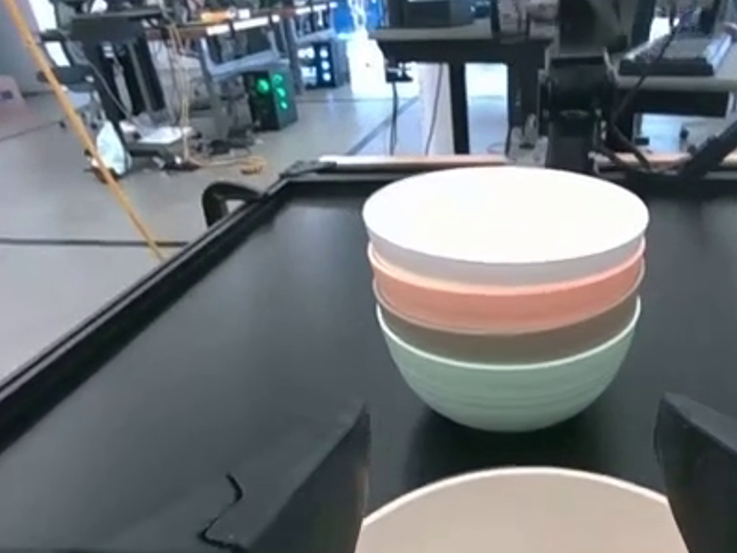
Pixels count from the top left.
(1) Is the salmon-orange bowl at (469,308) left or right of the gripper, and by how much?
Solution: 0.7 centimeters to the left.
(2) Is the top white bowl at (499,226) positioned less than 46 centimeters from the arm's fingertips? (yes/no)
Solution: Yes.
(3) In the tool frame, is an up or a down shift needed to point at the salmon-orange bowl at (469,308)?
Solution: Down.
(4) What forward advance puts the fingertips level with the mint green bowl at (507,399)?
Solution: 17.7 centimeters.
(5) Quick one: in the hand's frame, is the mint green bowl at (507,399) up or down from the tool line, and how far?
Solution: 8.5 centimeters down.
